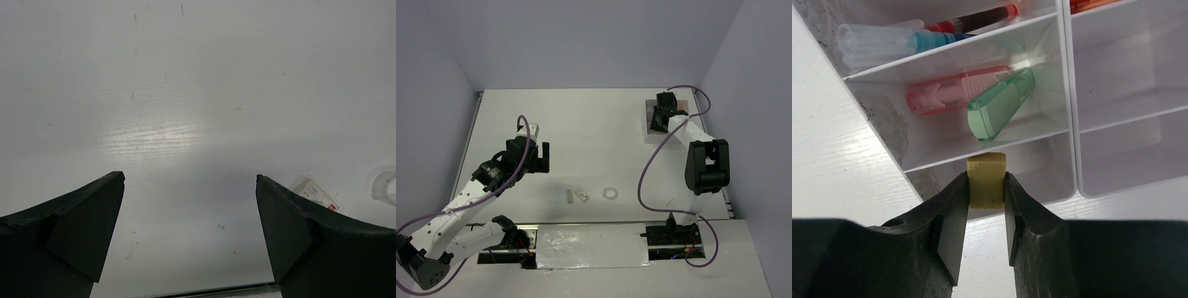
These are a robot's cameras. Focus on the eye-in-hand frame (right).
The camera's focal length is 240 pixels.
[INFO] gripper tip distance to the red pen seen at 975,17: 102 mm
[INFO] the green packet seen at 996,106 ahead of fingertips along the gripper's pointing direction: 31 mm
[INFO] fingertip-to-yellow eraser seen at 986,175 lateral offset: right 1 mm
